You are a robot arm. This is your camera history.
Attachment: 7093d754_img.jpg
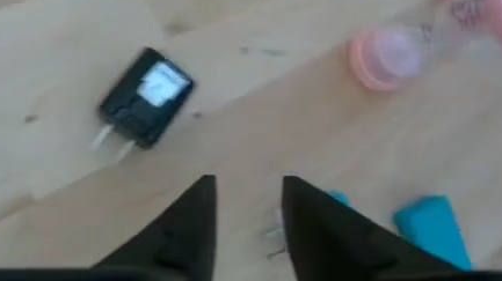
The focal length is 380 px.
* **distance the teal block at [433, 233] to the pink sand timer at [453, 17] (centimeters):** 13.4
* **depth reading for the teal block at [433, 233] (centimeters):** 25.2
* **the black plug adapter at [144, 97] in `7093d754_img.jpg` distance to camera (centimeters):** 16.3
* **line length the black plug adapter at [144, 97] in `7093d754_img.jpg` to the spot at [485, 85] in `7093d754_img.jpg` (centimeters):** 27.1
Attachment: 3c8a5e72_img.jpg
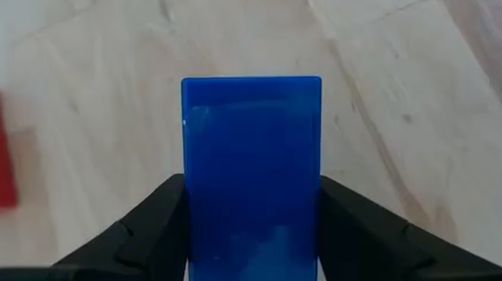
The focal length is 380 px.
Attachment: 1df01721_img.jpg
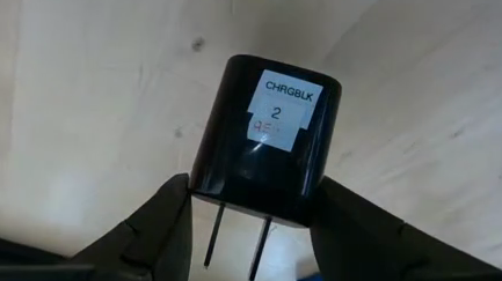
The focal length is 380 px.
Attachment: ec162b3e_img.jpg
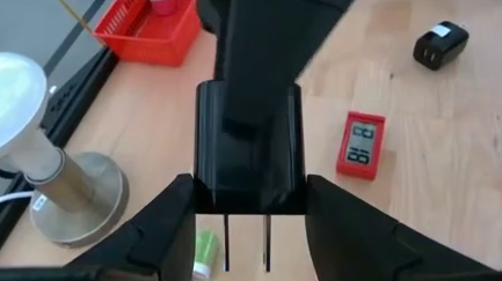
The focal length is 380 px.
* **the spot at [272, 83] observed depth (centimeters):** 9.8
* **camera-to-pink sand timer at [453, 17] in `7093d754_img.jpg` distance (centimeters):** 19.4
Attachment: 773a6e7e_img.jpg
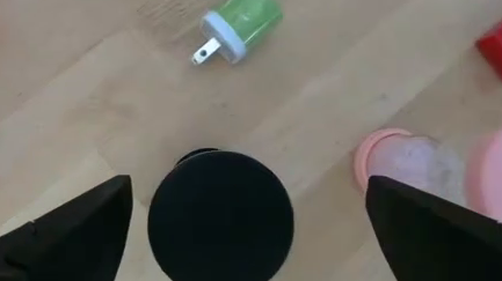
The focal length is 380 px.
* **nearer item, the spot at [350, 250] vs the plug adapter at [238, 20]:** plug adapter at [238, 20]
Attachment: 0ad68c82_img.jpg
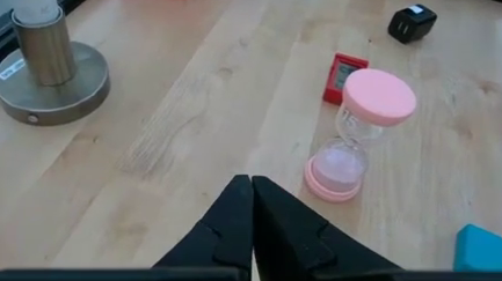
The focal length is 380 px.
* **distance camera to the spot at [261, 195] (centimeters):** 9.1
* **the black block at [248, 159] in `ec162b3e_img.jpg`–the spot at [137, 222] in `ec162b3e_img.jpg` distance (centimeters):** 3.9
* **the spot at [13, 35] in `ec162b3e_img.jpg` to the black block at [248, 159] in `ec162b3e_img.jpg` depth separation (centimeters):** 187.8
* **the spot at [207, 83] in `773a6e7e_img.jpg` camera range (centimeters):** 21.4
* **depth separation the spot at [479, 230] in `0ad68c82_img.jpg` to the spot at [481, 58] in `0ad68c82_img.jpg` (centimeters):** 17.5
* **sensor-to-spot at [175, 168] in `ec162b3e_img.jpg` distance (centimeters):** 38.2
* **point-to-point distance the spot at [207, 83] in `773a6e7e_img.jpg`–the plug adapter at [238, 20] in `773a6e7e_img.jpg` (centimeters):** 4.3
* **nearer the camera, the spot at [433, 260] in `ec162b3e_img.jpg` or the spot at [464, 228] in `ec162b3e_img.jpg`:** spot at [433, 260] in `ec162b3e_img.jpg`
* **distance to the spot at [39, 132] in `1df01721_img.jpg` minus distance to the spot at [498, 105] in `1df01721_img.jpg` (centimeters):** 2.5
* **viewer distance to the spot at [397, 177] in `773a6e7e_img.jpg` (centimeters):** 20.2
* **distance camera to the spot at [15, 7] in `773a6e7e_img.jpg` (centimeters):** 19.8
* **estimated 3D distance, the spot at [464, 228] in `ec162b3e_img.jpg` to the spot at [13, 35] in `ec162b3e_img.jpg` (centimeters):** 235.3
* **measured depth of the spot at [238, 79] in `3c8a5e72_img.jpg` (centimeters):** 8.7
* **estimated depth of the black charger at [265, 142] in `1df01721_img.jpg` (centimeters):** 9.4
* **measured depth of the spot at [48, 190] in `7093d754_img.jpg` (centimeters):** 17.2
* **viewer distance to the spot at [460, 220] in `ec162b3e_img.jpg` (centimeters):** 32.4
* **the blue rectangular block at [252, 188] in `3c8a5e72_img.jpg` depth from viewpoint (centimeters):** 9.0
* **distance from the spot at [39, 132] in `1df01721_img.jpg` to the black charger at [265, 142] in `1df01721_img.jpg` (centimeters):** 13.1
